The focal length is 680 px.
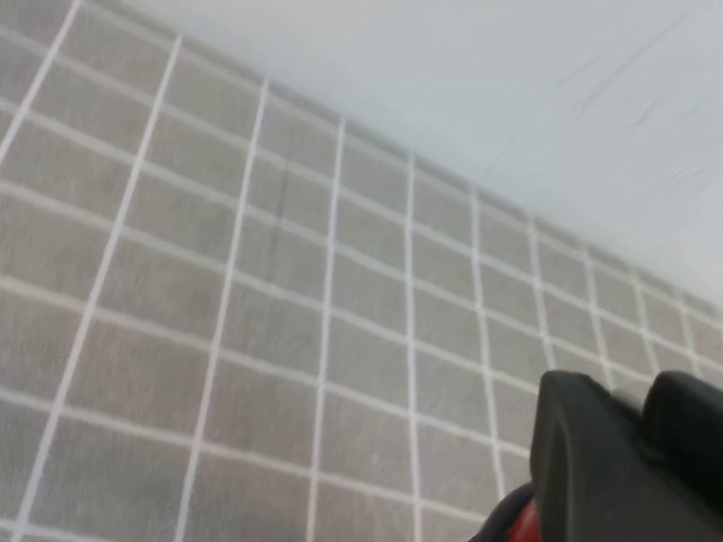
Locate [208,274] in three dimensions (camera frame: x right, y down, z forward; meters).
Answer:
(-0.063, -0.002, 0.294)

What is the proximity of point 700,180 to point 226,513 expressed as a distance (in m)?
0.369

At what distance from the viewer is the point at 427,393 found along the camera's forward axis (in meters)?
0.326

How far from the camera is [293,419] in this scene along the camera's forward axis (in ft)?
0.911

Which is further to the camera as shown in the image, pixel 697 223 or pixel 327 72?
pixel 697 223

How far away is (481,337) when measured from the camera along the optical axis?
0.369m

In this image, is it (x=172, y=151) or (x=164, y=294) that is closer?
(x=164, y=294)

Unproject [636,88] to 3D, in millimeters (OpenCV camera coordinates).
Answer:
(161, -110, 395)

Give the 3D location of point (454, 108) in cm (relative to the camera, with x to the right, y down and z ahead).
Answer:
(5.9, -10.2, 40.6)

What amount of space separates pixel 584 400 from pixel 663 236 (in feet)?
1.406

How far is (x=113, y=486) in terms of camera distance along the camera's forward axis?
227 mm

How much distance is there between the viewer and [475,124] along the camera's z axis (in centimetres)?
41.5

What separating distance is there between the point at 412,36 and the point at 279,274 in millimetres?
154

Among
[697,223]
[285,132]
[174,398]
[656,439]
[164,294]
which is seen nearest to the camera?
[656,439]

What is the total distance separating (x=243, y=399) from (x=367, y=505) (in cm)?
6.6

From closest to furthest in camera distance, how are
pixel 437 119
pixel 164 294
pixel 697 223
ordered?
pixel 164 294, pixel 437 119, pixel 697 223

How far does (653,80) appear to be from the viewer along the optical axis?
391mm

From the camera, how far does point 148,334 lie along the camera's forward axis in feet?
0.867

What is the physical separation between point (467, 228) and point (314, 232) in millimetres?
115

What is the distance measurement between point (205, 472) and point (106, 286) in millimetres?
81

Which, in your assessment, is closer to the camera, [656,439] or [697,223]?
[656,439]

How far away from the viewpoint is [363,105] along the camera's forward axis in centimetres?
40.5

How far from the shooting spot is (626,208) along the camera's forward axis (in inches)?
18.38
